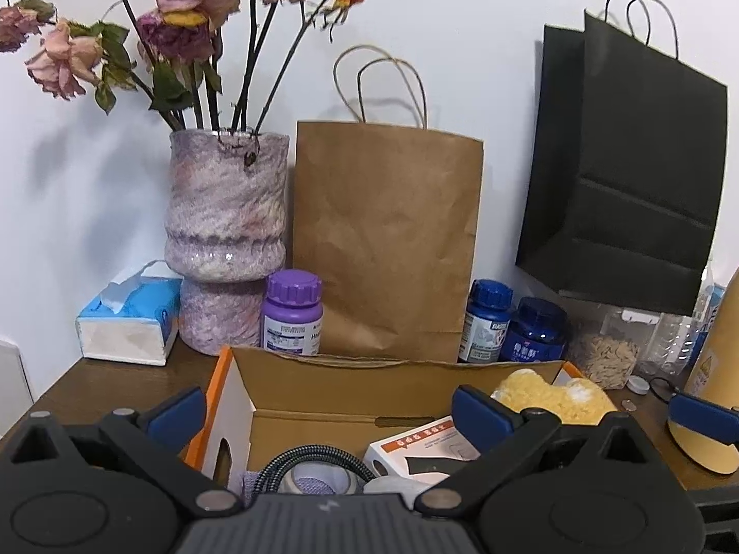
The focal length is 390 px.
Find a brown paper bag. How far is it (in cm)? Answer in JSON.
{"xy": [385, 199], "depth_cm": 38.3}
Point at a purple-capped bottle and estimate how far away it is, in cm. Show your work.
Location: (294, 311)
Edges: (262, 308), (322, 314)
Apparent size = √((322 - 262)² + (314 - 308)²) = 60 px
True size ≈ 6.0 cm
Distance = focal length × true size / apparent size = 390 × 6.0 / 60 = 39.0 cm
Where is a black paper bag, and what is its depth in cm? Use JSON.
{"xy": [631, 127], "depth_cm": 29.6}
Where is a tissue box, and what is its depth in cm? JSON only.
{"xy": [136, 334], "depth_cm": 36.1}
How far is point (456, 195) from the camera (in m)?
0.378
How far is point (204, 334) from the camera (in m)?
0.401
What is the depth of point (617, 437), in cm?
7.3
